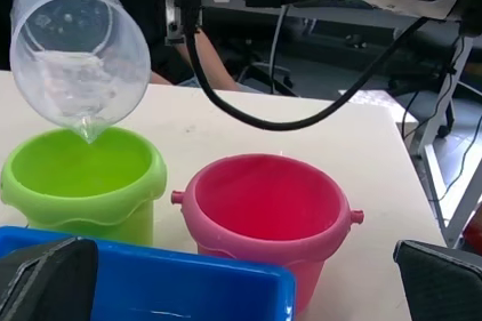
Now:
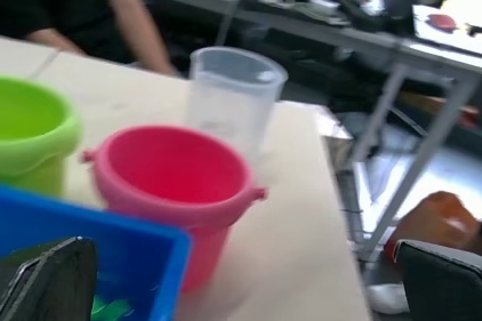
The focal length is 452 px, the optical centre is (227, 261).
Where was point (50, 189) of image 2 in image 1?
[144, 233]
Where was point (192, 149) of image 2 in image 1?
[277, 175]
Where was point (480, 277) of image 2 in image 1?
on the gripper
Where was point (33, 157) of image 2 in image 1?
[126, 205]
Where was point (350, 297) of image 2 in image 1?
hidden
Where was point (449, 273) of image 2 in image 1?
on the gripper
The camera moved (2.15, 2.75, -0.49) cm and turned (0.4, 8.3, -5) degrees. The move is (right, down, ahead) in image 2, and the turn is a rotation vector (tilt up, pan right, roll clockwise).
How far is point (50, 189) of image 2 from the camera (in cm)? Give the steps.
Match in image 1: (144, 233)
Lens distortion: small
Corrected for the turn = (144, 233) rotated by (-0.4, -8.3, 5) degrees = (77, 225)
Parallax in y = 225 - 189 = 36 px
Pixels from centre = 225 - 261 = -36 px
Depth = (focal length * move down - pixels from centre * move ahead) / parallax = (452 * 2.75 - (-36) * (-0.49)) / 36 = (1243 - 17.64) / 36 = 1225.36 / 36 = 34.0 cm
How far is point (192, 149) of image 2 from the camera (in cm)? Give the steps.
Match in image 1: (277, 175)
Lens distortion: small
Corrected for the turn = (277, 175) rotated by (-0.4, -8.3, 5) degrees = (218, 181)
Parallax in y = 181 - 149 = 32 px
Pixels from centre = 181 - 261 = -80 px
Depth = (focal length * move down - pixels from centre * move ahead) / parallax = (452 * 2.75 - (-80) * (-0.49)) / 32 = (1243 - 39.2) / 32 = 1203.8 / 32 = 37.6 cm
